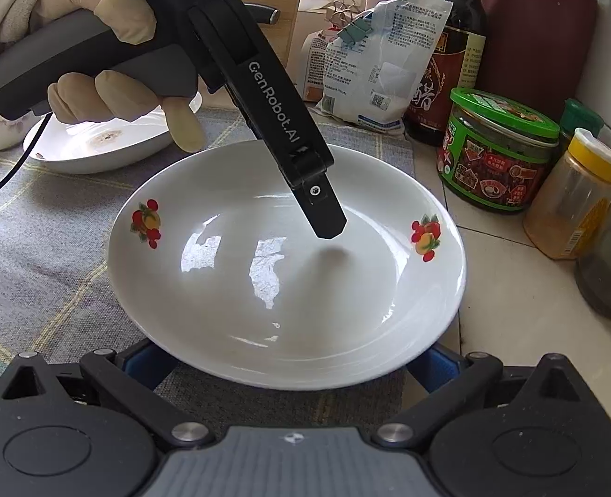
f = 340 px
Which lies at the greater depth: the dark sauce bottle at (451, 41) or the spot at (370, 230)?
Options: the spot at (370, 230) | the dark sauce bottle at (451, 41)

the dark sauce bottle at (451, 41)

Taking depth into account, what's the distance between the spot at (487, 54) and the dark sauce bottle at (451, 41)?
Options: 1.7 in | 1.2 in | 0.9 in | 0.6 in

1.7 in

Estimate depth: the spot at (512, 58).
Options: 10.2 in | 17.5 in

10.2 in

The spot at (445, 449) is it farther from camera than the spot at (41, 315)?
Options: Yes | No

No

